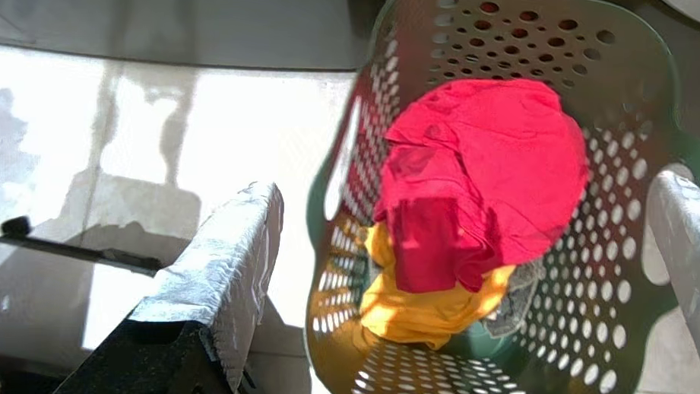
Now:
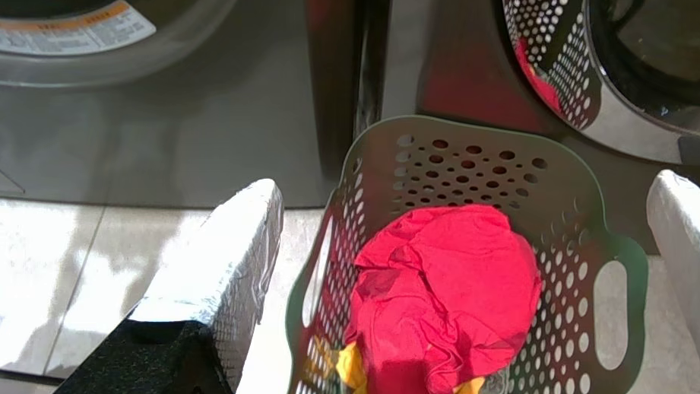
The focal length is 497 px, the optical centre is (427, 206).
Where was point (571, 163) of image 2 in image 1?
[645, 39]
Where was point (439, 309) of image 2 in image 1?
[474, 195]
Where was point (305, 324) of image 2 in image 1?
[328, 217]
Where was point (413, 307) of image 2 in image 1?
[446, 191]
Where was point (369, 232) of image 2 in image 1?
[403, 103]
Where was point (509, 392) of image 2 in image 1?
[540, 280]
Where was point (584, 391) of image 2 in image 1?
[621, 298]
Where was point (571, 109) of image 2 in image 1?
out of view
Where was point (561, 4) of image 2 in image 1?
out of view
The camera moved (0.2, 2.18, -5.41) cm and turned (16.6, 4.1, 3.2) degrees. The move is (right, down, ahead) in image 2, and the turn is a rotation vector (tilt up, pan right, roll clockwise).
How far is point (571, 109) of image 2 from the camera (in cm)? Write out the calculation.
In image 1: out of view, so can't triangulate
Estimated depth ≈ 49.6 cm
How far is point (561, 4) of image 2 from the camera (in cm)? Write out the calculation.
In image 1: out of view, so can't triangulate
Estimated depth ≈ 39.5 cm
